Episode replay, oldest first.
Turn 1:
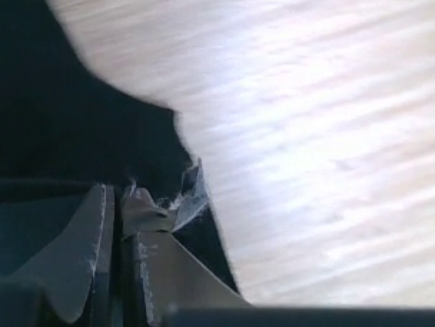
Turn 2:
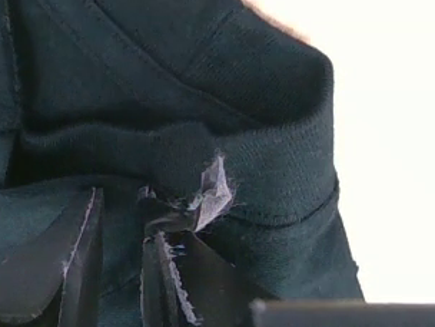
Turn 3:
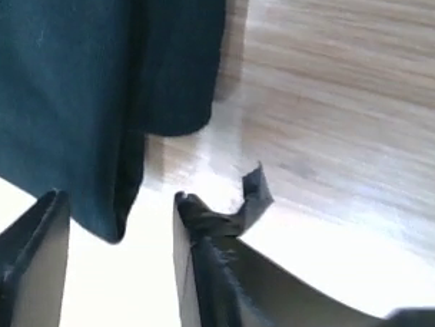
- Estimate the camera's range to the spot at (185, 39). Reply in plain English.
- The camera is separated from the spot at (185, 39) by 13.4 centimeters.
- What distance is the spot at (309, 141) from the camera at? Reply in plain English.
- In camera coordinates, the spot at (309, 141) has a depth of 14.5 centimeters.
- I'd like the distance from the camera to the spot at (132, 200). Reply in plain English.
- The range from the camera to the spot at (132, 200) is 16.8 centimeters.
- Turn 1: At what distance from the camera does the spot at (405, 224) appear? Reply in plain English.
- The spot at (405, 224) sits 35.4 centimeters from the camera.
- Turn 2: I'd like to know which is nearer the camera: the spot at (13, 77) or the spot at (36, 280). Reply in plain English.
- In the comparison between the spot at (13, 77) and the spot at (36, 280), the closer to the camera is the spot at (36, 280).
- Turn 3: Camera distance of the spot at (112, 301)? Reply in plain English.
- The distance from the camera to the spot at (112, 301) is 23.2 centimeters.
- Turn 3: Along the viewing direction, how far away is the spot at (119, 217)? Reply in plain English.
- In camera coordinates, the spot at (119, 217) has a depth of 16.7 centimeters.
